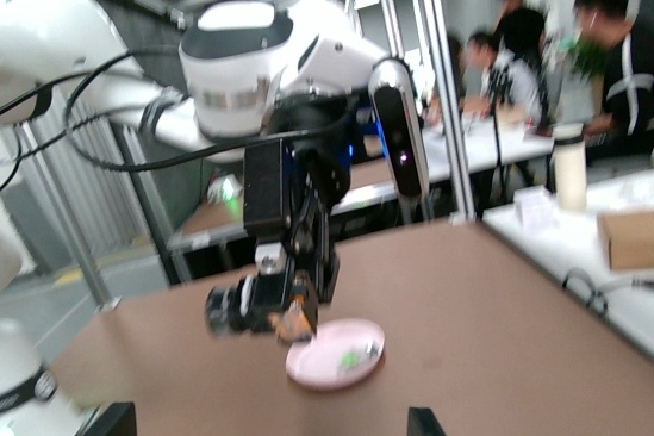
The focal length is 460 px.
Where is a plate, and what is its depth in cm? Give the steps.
Pixel: (344, 353)
Endpoints: (288, 354), (381, 354)
Size in pixels = 381 - 288 = 93 px
True size ≈ 18.2 cm
Depth = focal length × true size / size in pixels = 460 × 18.2 / 93 = 90.0 cm
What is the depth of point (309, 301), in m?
0.347
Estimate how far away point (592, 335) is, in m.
0.738
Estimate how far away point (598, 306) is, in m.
0.808
